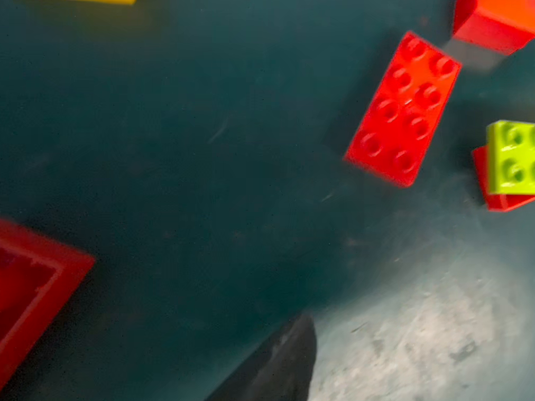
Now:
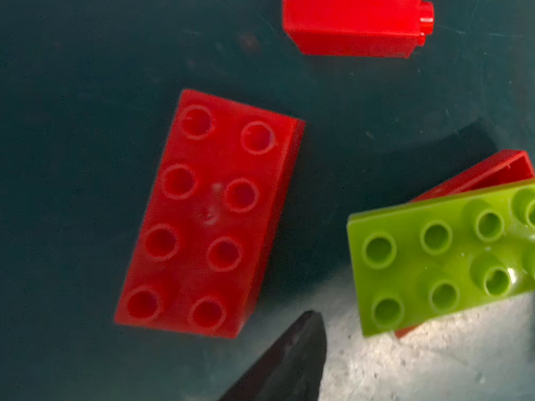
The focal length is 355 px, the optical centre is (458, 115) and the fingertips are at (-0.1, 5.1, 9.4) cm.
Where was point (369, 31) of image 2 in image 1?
[513, 22]
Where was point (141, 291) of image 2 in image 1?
[372, 136]
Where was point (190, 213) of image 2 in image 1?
[403, 99]
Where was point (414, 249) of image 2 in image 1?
[532, 146]
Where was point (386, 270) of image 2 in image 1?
[515, 153]
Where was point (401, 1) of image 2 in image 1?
[531, 12]
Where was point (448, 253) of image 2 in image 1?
out of view
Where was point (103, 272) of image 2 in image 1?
[321, 135]
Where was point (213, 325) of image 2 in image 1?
[409, 168]
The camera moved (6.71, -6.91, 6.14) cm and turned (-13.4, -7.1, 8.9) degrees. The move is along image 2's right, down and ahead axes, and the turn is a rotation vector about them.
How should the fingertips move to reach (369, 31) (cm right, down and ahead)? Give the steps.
In image 1: (513, 22)
Lens distortion: small
Corrected for the turn = (513, 22) rotated by (13.4, 7.1, -8.9) degrees = (543, -91)
Disparity in x = 543 − 369 = 174 px
Pixels from centre = 543 − 458 = 85 px
Depth = (focal length × move right − pixels from centre × move ahead) ÷ disparity = (355 × 6.71 − 85 × 6.14) ÷ 174 = (2382.05 − 521.9) ÷ 174 = 1860.15 ÷ 174 = 10.7 cm
Right of the camera = (x − centre x) × depth ÷ focal length = (369 − 458) × 10.7 ÷ 355 = -2.7 cm
Down from the camera = (y − centre y) × depth ÷ focal length = (31 − 115) × 10.7 ÷ 355 = -2.5 cm
From the fingertips = (right, down, depth) − fingertips = (-2.7, -2.5, 10.7) − (-0.1, 5.1, 9.4) = (-2.6, -7.6, 1.3) cm
Between the fingers? no
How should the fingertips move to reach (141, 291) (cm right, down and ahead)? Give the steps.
In image 1: (372, 136)
Lens distortion: small
Corrected for the turn = (372, 136) rotated by (13.4, 7.1, -8.9) degrees = (415, 63)
Disparity in x = 415 − 141 = 274 px
Pixels from centre = 415 − 458 = -43 px
Depth = (focal length × move right − pixels from centre × move ahead) ÷ disparity = (355 × 6.71 − (-43) × 6.14) ÷ 274 = (2382.05 − (-264.02)) ÷ 274 = 2646.07 ÷ 274 = 9.7 cm
Right of the camera ≈ -8.7 cm
Down from the camera ≈ 4.4 cm
From the fingertips = (right, down, depth) − fingertips = (-8.7, 4.4, 9.7) − (-0.1, 5.1, 9.4) = (-8.6, -0.7, 0.3) cm
Between the fingers? no
